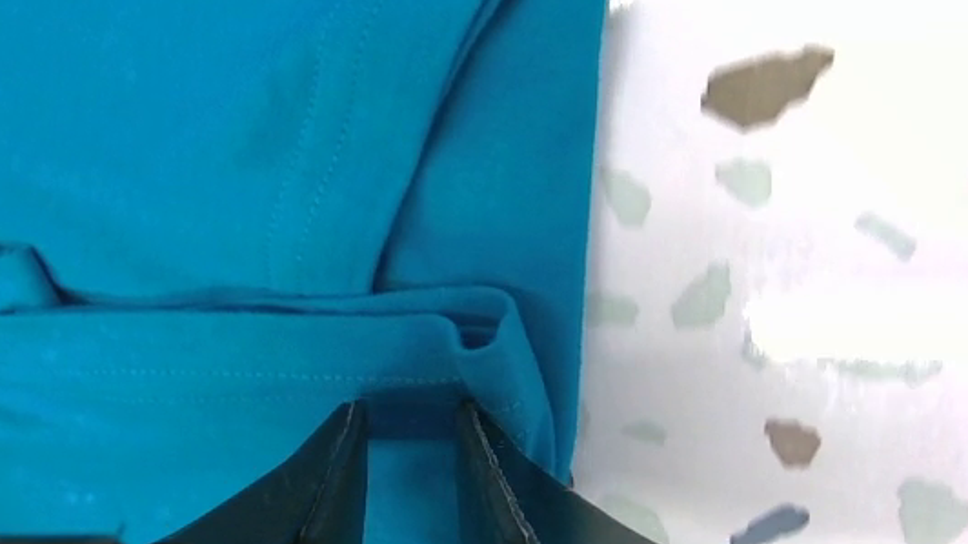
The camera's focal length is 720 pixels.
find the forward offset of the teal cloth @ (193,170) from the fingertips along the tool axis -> 35 mm
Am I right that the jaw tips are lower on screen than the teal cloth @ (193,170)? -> yes
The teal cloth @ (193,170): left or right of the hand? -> left
